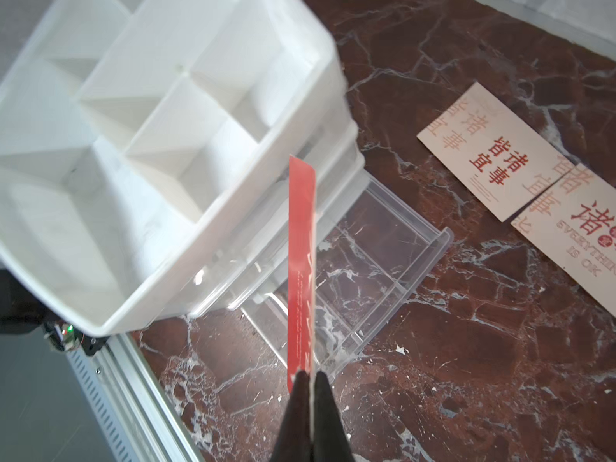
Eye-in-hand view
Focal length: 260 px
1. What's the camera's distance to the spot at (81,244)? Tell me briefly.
Its depth is about 21.3 cm.
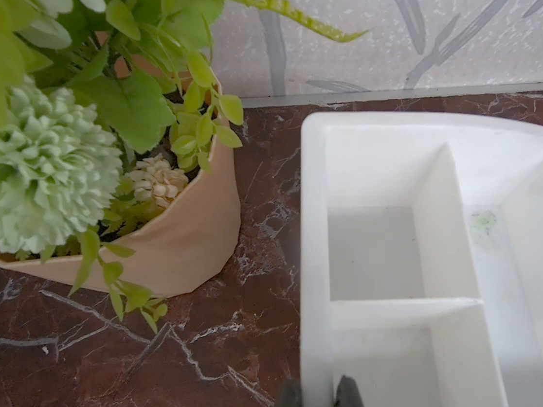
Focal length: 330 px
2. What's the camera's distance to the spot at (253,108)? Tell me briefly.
Its depth is about 48.6 cm.
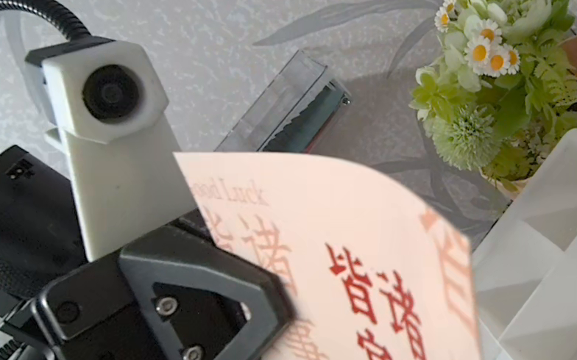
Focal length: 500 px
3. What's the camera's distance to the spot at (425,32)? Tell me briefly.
Its depth is about 74.8 cm.
